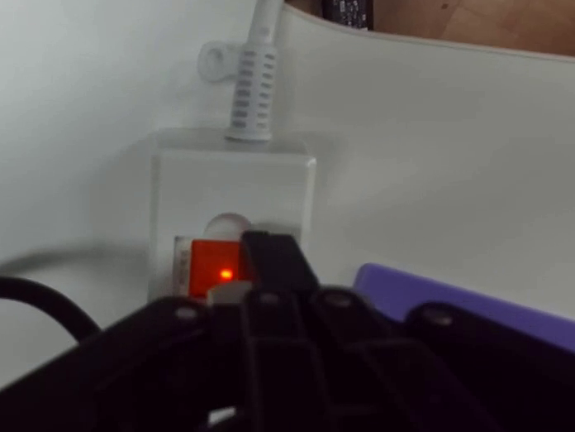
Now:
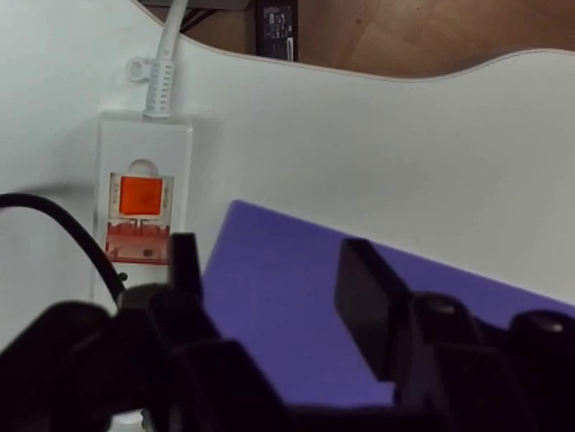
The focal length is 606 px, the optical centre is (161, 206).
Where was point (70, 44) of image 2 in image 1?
[108, 25]
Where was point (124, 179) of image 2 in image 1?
[196, 244]
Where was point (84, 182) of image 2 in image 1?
[129, 246]
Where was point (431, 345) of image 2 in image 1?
on the gripper
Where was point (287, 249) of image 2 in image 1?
hidden
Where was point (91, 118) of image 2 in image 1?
[141, 141]
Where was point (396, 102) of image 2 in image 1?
out of view
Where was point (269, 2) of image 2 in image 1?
out of view
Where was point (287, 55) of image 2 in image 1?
hidden
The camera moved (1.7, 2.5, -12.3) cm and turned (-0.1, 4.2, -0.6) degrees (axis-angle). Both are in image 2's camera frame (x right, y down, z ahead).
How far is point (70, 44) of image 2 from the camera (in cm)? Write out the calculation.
Match in image 1: (108, 25)
Lens distortion: small
Corrected for the turn = (108, 25) rotated by (0.1, -4.2, 0.6) degrees = (65, 21)
Parallax in y = 21 - 44 = -23 px
Pixels from centre = 21 - 206 = -185 px
Depth = (focal length * move down - pixels from centre * move ahead) / parallax = (606 * 2.5 - (-185) * (-12.3)) / (-23) = (1515 - 2275.5) / (-23) = -760.5 / (-23) = 33.1 cm
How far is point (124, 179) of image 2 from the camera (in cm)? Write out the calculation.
Match in image 1: (196, 244)
Lens distortion: small
Corrected for the turn = (196, 244) rotated by (0.1, -4.2, 0.6) degrees = (151, 243)
Parallax in y = 243 - 179 = 64 px
Pixels from centre = 243 - 206 = 37 px
Depth = (focal length * move down - pixels from centre * move ahead) / parallax = (606 * 2.5 - 37 * (-12.3)) / 64 = (1515 - (-455.1)) / 64 = 1970.1 / 64 = 30.8 cm
